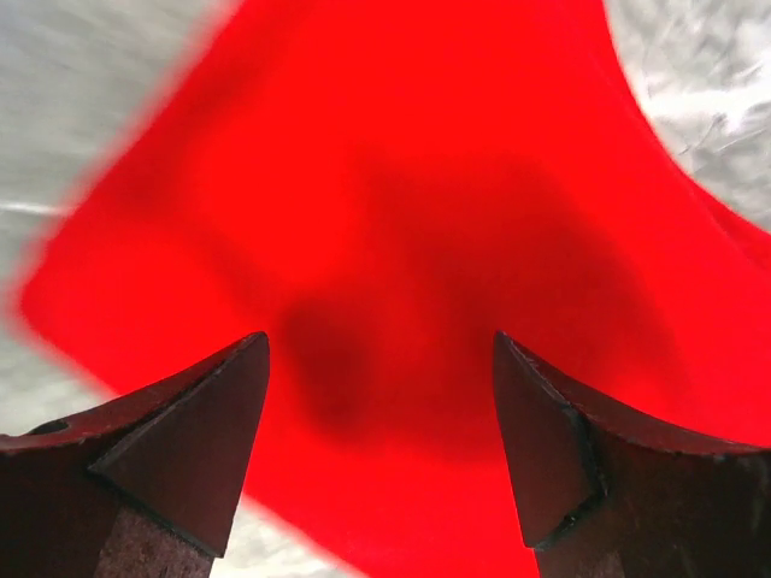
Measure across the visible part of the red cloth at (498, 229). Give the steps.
Physical size ≈ 21.6 cm
Opposite edges: (277, 512), (621, 73)
Size in pixels = sqrt((621 - 277)^2 + (512 - 73)^2) = 558 px
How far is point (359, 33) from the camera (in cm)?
14.4
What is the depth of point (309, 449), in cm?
19.9
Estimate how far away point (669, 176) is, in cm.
15.0
